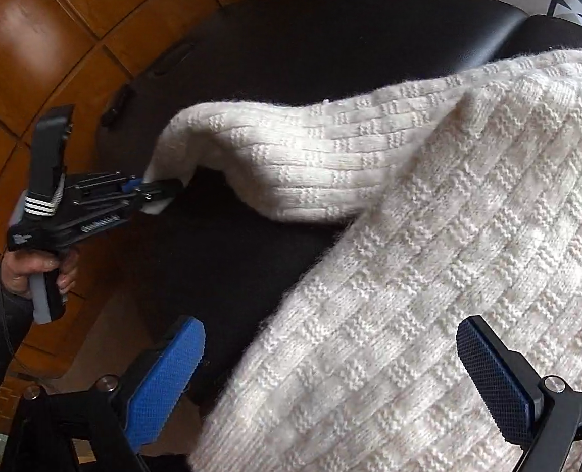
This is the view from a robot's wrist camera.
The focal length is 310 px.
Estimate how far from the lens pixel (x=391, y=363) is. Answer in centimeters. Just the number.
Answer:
14.8
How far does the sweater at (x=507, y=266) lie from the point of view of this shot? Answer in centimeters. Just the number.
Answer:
13.5
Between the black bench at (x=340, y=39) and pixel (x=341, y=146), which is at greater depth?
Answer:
black bench at (x=340, y=39)
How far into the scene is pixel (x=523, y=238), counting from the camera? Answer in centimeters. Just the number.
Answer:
13.4
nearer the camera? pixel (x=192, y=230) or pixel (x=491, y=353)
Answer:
pixel (x=491, y=353)
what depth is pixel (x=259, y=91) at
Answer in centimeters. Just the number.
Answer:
36.0
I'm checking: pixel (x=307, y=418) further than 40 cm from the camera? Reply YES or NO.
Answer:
NO
